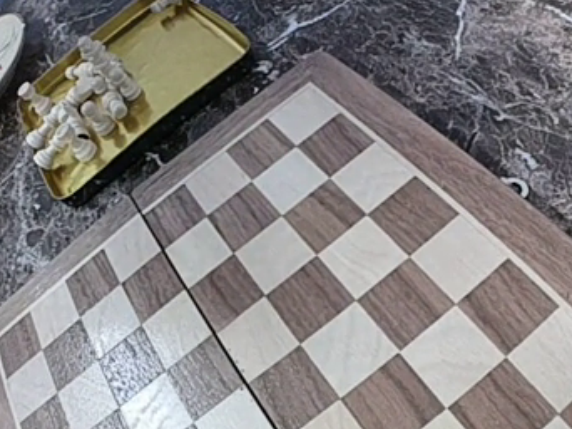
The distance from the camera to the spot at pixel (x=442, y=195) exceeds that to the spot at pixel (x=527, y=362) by 5 centimeters.
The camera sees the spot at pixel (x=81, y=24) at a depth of 54 centimeters.
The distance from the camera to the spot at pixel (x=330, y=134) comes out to 30 centimeters.
